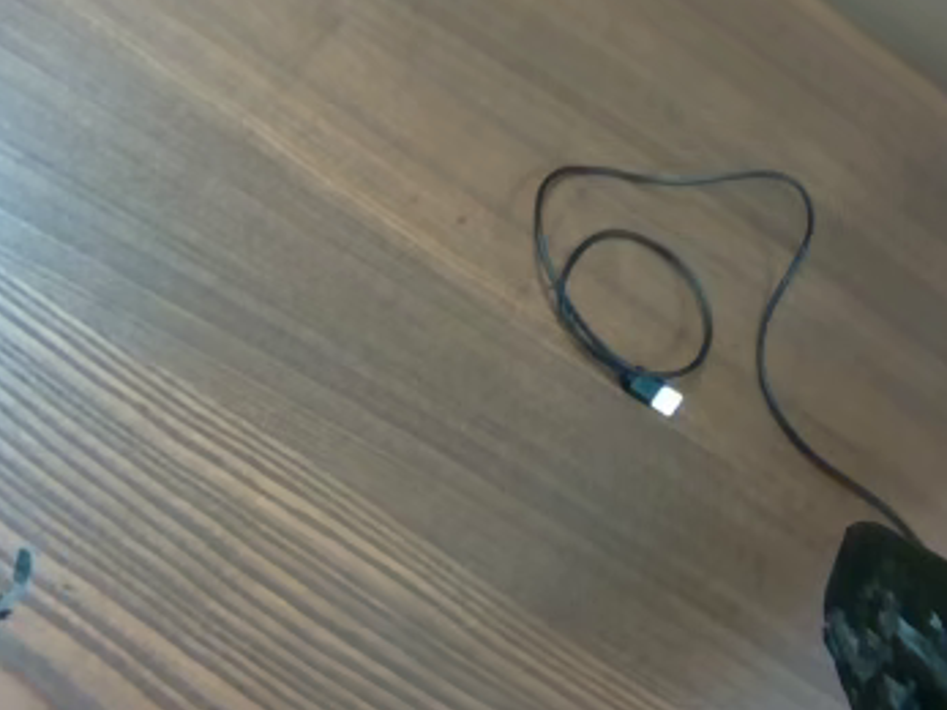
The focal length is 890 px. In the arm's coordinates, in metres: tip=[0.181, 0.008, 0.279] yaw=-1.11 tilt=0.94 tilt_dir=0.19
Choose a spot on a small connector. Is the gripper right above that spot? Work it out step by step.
Small connector: at (645, 386)
Where the gripper would land: (153, 625)
Error right in the image ≈ 0.240 m
Error up in the image ≈ 0.123 m
Image right, in the arm's axes = (cos(yaw), sin(yaw)) = (cos(-1.11), sin(-1.11)) = (0.445, -0.896)
Image up, in the arm's axes = (-sin(yaw), cos(yaw)) = (0.896, 0.445)
Move = error right × image right + error up × image up = 0.240 × (0.445, -0.896) + 0.123 × (0.896, 0.445) = (0.217, -0.160) m
Target = tip + move = (0.181, 0.008) + (0.217, -0.160) = (0.398, -0.152) m
Distance to move = √(0.217² + (-0.160)²) = 0.270 m
Lined up (within 0.02 m)? 0.270 ≥ 0.02, so no
